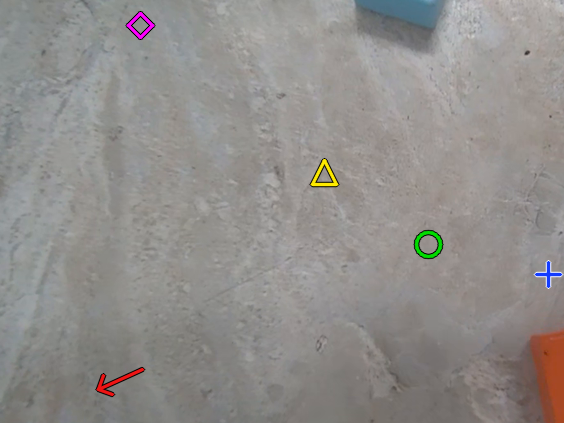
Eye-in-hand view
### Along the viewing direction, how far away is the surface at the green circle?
17.4 cm

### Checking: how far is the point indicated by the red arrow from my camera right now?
19.0 cm

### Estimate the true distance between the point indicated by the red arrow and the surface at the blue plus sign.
14.9 cm

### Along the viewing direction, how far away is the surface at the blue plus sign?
16.3 cm

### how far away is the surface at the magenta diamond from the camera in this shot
21.3 cm

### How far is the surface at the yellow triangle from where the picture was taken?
18.7 cm

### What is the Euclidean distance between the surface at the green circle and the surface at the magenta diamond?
12.2 cm

